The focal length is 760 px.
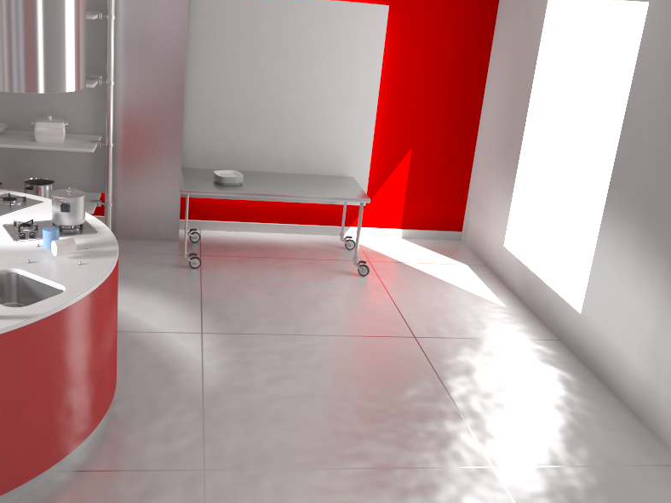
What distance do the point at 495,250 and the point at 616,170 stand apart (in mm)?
1971

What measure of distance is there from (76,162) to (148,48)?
1.18 m

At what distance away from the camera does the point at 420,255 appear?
23.3ft

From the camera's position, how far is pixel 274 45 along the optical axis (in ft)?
21.0

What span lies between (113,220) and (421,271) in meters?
2.76

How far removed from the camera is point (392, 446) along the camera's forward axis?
411 centimetres

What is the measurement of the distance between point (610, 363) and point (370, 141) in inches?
115

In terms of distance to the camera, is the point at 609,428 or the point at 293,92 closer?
the point at 609,428

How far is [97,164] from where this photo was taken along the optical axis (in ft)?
21.2

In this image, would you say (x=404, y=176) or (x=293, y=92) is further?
(x=404, y=176)

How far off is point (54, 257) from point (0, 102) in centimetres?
301

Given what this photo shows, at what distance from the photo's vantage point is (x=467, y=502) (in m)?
3.73

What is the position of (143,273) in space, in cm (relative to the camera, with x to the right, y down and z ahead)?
(-153, 18, 599)

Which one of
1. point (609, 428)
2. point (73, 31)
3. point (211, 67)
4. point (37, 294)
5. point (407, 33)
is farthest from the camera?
point (407, 33)

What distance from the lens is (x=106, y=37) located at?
5816 millimetres

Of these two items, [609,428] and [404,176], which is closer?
[609,428]

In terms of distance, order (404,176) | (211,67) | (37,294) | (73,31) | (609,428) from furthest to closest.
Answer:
(404,176)
(211,67)
(609,428)
(73,31)
(37,294)

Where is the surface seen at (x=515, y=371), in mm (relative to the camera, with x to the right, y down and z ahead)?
(1192, 794, 5087)

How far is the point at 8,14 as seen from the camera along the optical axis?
366cm

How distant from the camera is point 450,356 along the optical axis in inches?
205

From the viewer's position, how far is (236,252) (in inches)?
262

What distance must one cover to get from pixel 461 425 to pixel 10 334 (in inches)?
99.4

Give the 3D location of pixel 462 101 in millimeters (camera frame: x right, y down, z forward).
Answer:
(1207, -1423, 7167)
